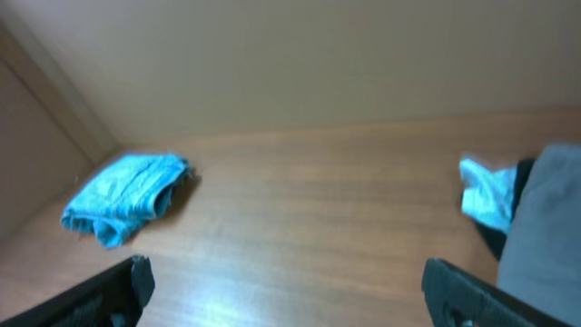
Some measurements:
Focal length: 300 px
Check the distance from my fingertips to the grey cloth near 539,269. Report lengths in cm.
Approx. 31.3 centimeters
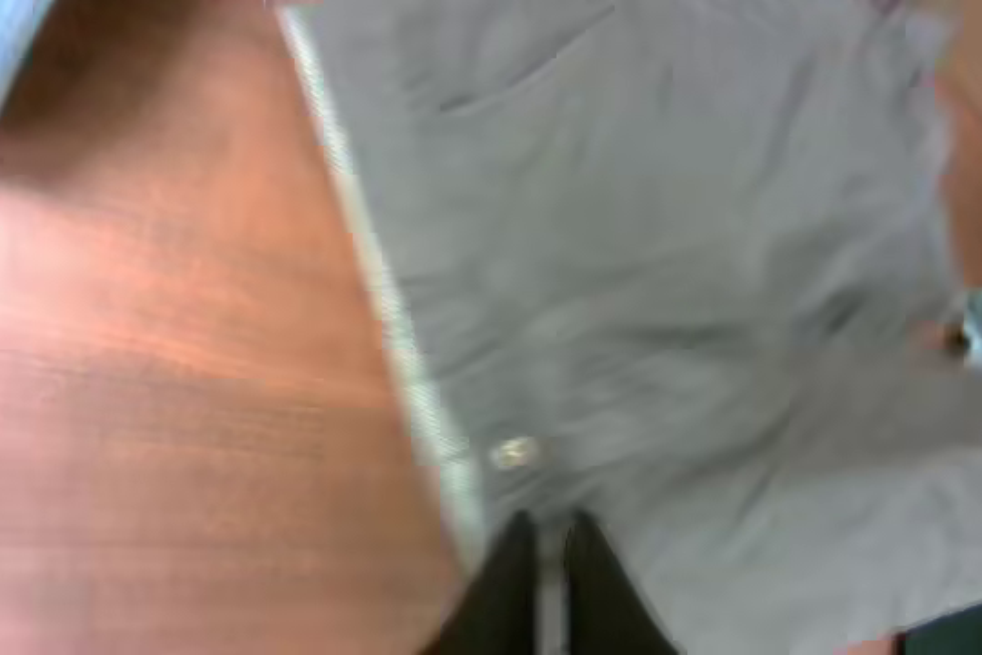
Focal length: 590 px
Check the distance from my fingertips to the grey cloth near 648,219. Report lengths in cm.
Approx. 27.3 centimeters
